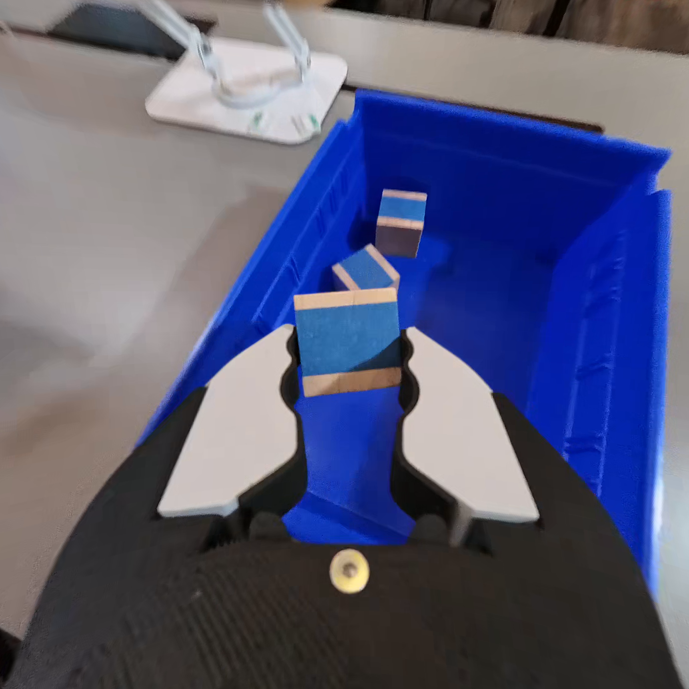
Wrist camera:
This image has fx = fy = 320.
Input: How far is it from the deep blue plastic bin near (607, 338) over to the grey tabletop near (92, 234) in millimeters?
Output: 451
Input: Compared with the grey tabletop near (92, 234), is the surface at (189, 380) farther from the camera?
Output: No.
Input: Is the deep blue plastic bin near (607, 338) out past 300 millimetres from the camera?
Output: No.
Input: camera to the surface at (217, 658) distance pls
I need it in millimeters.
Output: 42
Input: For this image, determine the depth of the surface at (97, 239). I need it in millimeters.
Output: 333
